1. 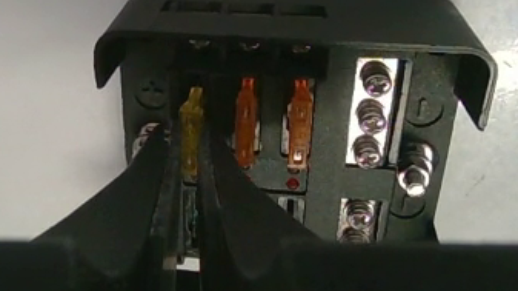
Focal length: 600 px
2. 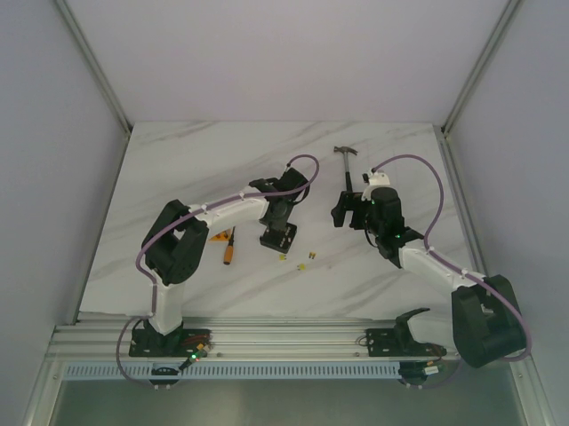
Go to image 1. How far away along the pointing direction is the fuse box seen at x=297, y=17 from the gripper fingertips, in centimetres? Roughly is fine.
2 cm

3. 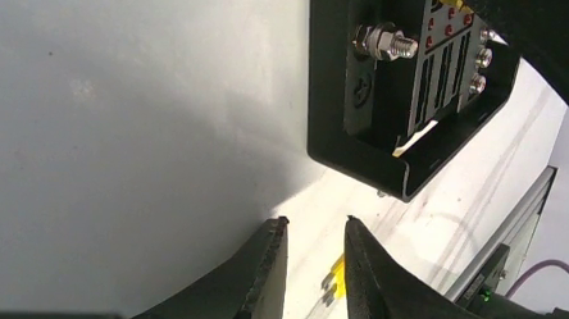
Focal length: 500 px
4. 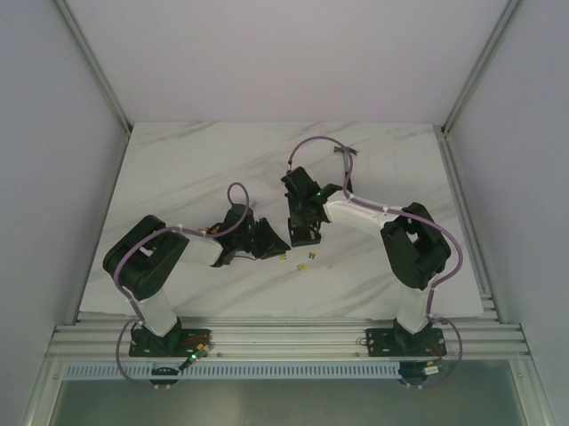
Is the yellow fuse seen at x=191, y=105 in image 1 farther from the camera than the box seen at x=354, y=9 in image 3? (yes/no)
yes

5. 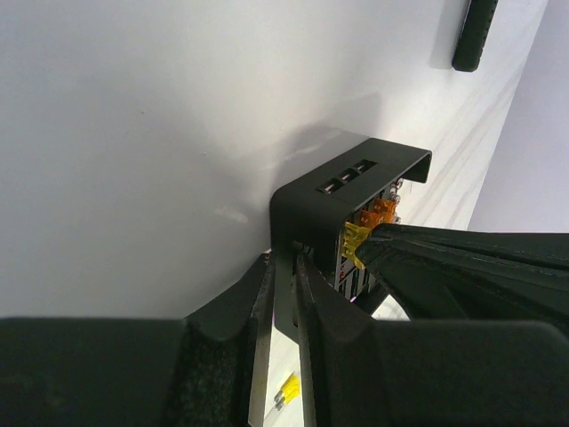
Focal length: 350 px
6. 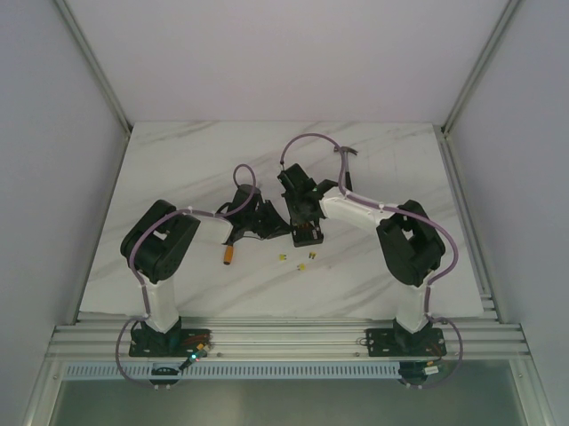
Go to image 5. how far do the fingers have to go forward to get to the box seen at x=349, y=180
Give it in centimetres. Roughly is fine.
3 cm

